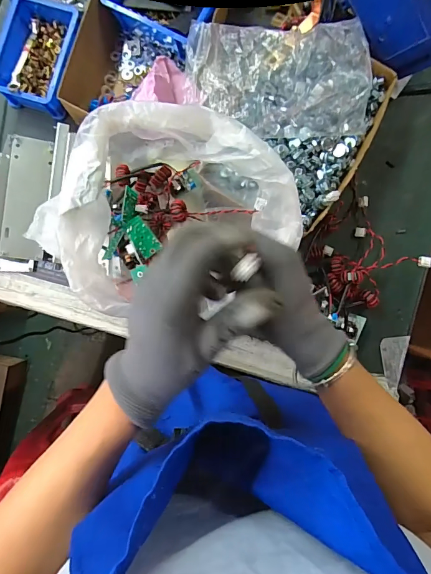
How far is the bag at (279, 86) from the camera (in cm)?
47.1
